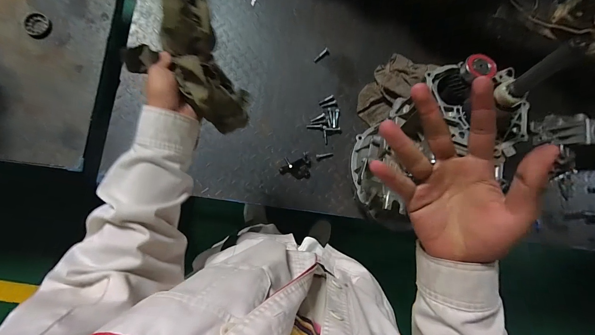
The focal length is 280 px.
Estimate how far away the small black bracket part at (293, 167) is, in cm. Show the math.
Opposite edges: (279, 168), (310, 168)
Actual size ~ 9.1 cm
Size in pixels = 310 - 279 = 31 px
Distance from the camera = focal length * actual size / size in pixels = 280 * 9.1 / 31 = 82.2 cm
